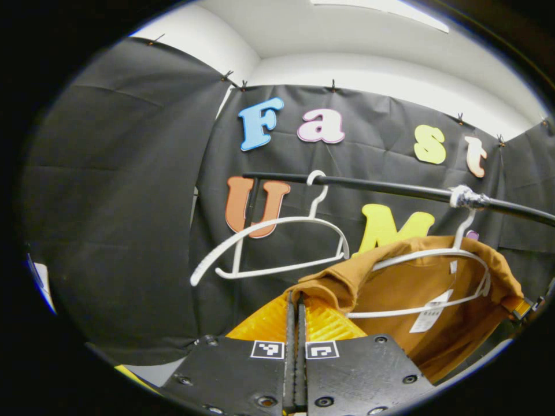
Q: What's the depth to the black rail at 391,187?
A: 7.4 in
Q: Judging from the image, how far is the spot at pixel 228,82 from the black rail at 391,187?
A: 43.9 in
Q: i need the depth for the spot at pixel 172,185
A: 27.8 in
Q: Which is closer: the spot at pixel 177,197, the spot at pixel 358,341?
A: The spot at pixel 358,341
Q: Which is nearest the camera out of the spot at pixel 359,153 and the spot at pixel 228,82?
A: The spot at pixel 359,153
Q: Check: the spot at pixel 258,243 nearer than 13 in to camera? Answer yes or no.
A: No
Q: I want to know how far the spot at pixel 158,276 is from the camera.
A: 25.9 in
